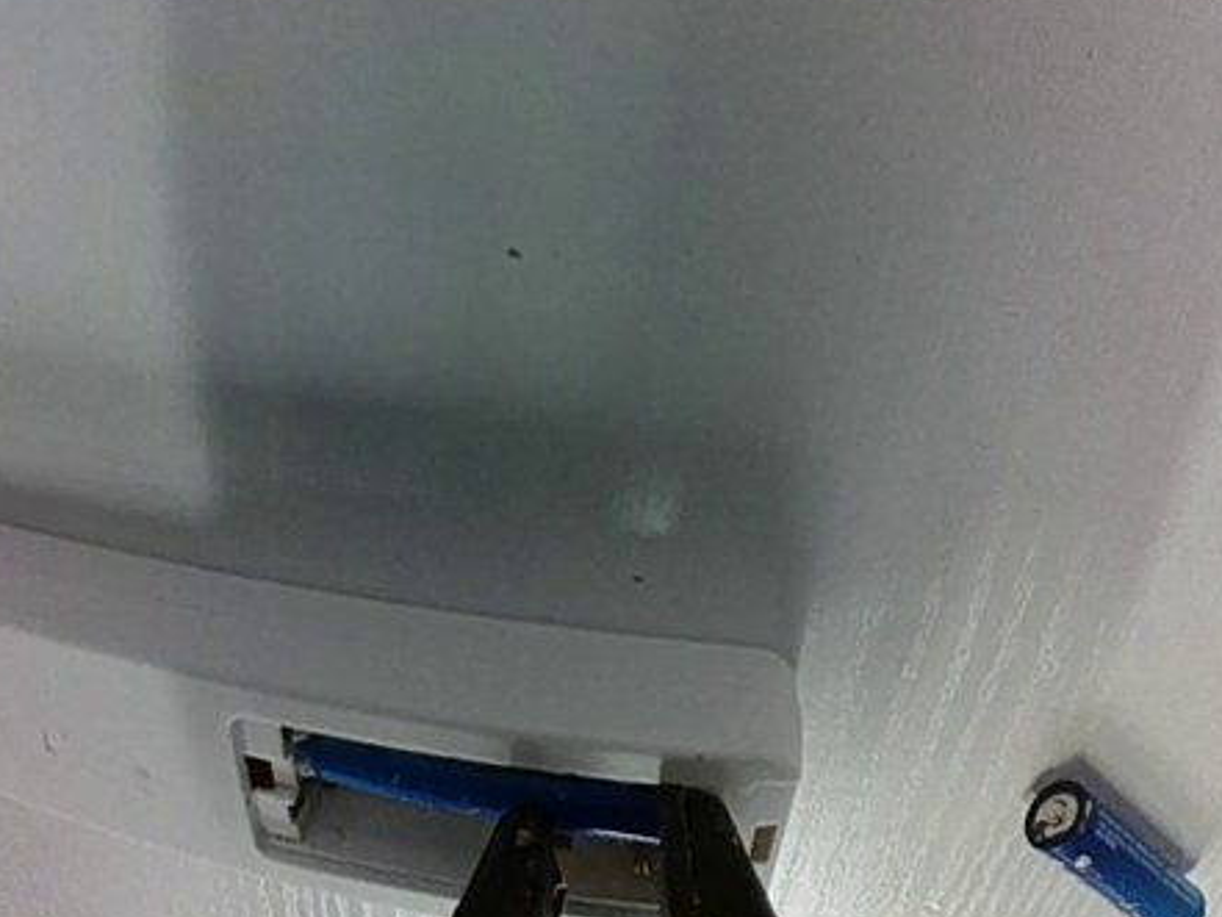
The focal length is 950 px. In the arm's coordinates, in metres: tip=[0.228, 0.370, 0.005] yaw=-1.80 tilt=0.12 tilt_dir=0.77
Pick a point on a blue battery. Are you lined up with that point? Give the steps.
Blue battery: at (1068, 826)
Where the gripper would land: (610, 831)
Gap right in the image ~ 0.057 m
Gap up in the image ~ -0.010 m
Image right, in the arm's axes = (cos(yaw), sin(yaw)) = (cos(-1.80), sin(-1.80)) = (-0.227, -0.974)
Image up, in the arm's axes = (-sin(yaw), cos(yaw)) = (0.974, -0.227)
Move = gap right * image right + gap up * image up = 0.057 * (-0.227, -0.974) + (-0.010) * (0.974, -0.227) = (-0.023, -0.053) m
Target = tip + move = (0.228, 0.370) + (-0.023, -0.053) = (0.205, 0.317) m
Distance to move = sqrt((-0.023)**2 + (-0.053)**2) = 0.058 m
Lined up (within 0.02 m)? 0.058 >= 0.02, so no
